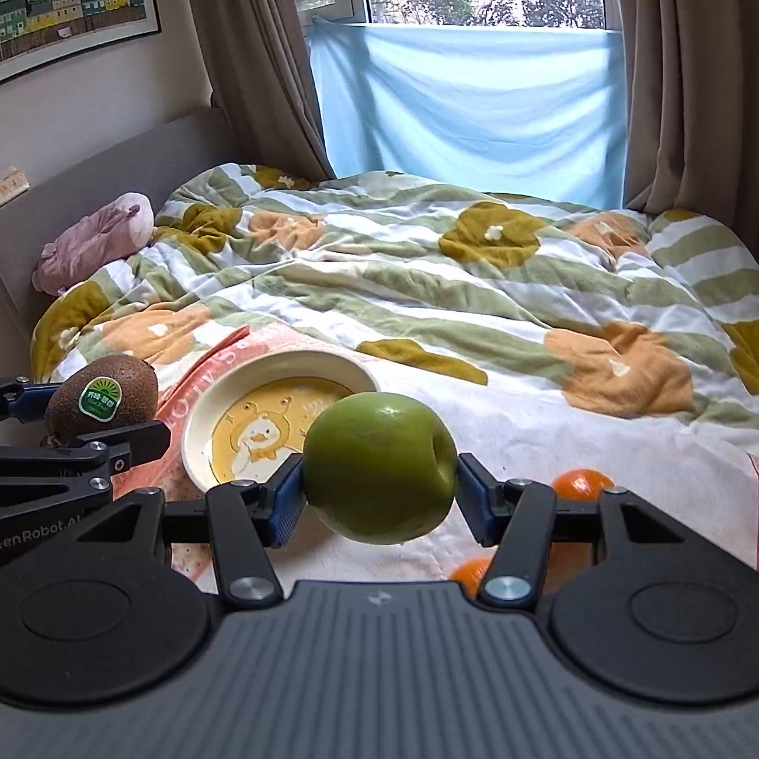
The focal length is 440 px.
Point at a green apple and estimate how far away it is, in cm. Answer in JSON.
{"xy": [379, 454], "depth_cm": 11.7}
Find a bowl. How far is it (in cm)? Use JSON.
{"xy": [285, 412], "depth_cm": 43.5}
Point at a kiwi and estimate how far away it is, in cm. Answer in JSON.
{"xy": [113, 391], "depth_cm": 16.1}
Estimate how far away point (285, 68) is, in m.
1.297
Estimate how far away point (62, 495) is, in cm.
10.0
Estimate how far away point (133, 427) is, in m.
0.161
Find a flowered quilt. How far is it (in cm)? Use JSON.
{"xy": [626, 314], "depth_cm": 73.8}
